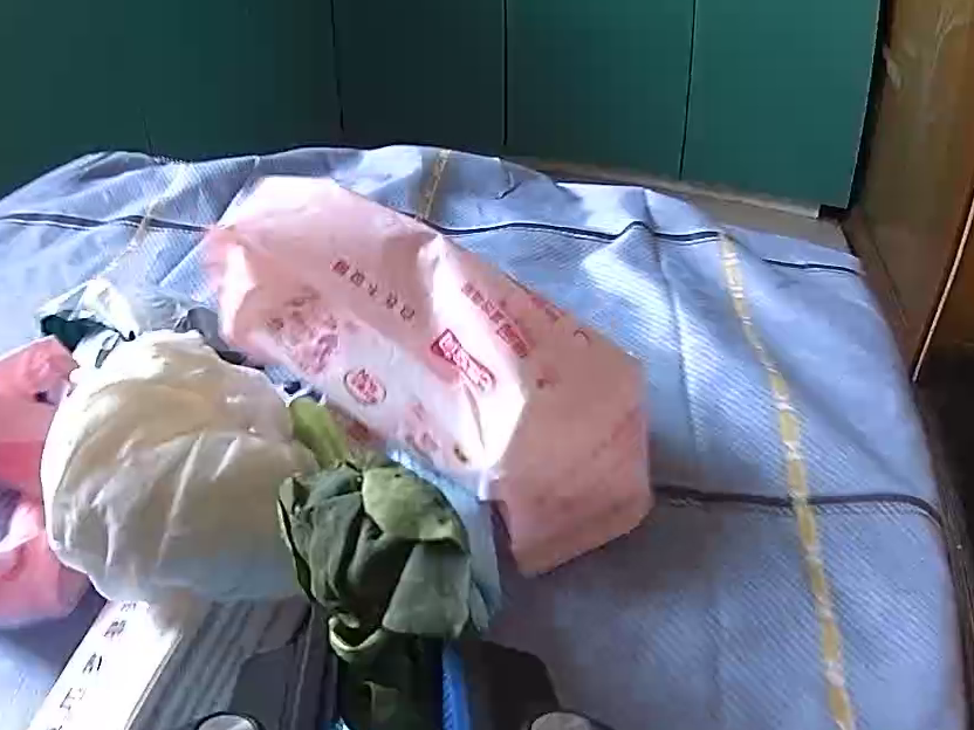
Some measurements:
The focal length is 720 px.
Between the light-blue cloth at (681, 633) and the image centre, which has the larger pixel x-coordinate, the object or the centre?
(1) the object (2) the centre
1
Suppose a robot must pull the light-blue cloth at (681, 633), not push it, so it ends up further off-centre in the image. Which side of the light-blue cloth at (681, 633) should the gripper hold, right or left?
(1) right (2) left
1
